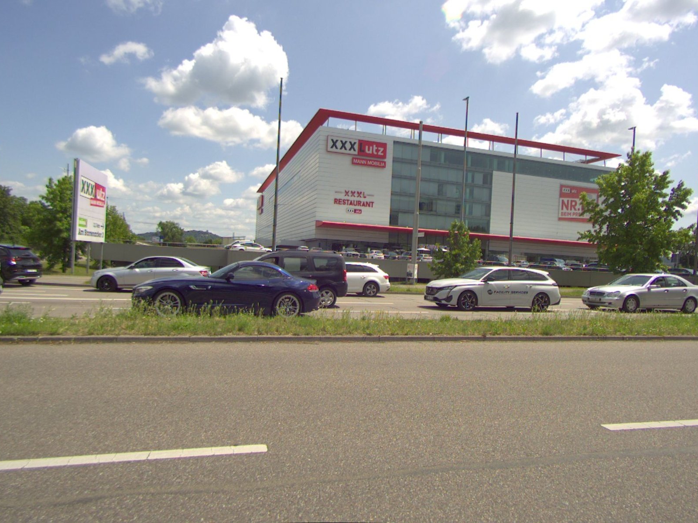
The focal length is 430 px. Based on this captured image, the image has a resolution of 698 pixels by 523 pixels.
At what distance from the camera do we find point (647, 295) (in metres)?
16.0

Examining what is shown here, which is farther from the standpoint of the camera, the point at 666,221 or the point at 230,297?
the point at 666,221

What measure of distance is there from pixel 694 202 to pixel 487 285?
100.0 feet

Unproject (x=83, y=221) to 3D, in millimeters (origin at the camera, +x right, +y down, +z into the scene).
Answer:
(-15302, -2222, 24175)

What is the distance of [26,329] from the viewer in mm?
5844

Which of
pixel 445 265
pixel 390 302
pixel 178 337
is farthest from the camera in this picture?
pixel 445 265

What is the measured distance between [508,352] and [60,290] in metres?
15.8

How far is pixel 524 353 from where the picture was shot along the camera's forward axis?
21.9 feet

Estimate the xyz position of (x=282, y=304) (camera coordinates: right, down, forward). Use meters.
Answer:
(-1.48, 0.91, 9.46)

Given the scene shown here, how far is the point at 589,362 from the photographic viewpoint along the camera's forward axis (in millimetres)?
6390

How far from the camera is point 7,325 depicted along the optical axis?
6.03 m

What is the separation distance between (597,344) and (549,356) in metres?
1.76

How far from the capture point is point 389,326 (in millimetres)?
7746

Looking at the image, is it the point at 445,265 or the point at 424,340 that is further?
the point at 445,265

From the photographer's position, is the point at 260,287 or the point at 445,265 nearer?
the point at 260,287

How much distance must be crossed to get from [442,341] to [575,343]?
2456 mm

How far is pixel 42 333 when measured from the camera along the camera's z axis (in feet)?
19.3

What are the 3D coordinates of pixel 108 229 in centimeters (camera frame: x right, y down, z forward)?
(-2780, -352, 4873)

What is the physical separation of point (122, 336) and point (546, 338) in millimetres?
7189

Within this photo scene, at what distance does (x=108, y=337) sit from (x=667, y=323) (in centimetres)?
1091

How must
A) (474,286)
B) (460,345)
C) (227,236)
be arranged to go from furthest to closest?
1. (227,236)
2. (474,286)
3. (460,345)

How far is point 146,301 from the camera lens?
8.56m

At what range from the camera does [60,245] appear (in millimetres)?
36273
